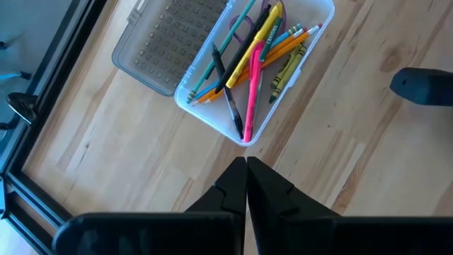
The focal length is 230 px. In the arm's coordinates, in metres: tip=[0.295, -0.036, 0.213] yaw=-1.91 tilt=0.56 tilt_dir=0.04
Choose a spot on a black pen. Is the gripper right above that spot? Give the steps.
Black pen: at (216, 54)
Where the gripper would land: (271, 168)
Offset right in the image ≈ -0.069 m
Offset up in the image ≈ 0.160 m
Image right, in the arm's axes = (cos(yaw), sin(yaw)) = (cos(-1.91), sin(-1.91)) = (-0.333, -0.943)
Image up, in the arm's axes = (-sin(yaw), cos(yaw)) = (0.943, -0.333)
Move = offset right × image right + offset up × image up = -0.069 × (-0.333, -0.943) + 0.160 × (0.943, -0.333) = (0.174, 0.012) m
New position = tip + move = (0.295, -0.036) + (0.174, 0.012) = (0.469, -0.024) m
Length of the move = √(0.174² + 0.012²) = 0.174 m
Lined up (within 0.02 m)? 0.174 ≥ 0.02, so no
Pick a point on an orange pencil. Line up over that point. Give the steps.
Orange pencil: at (211, 95)
Where the gripper would land: (271, 168)
Offset right in the image ≈ -0.082 m
Offset up in the image ≈ 0.105 m
Image right, in the arm's axes = (cos(yaw), sin(yaw)) = (cos(-1.91), sin(-1.91)) = (-0.333, -0.943)
Image up, in the arm's axes = (-sin(yaw), cos(yaw)) = (0.943, -0.333)
Move = offset right × image right + offset up × image up = -0.082 × (-0.333, -0.943) + 0.105 × (0.943, -0.333) = (0.126, 0.042) m
New position = tip + move = (0.295, -0.036) + (0.126, 0.042) = (0.421, 0.006) m
Length of the move = √(0.126² + 0.042²) = 0.133 m
Lined up before moving (within 0.02 m)? 0.133 ≥ 0.02, so no
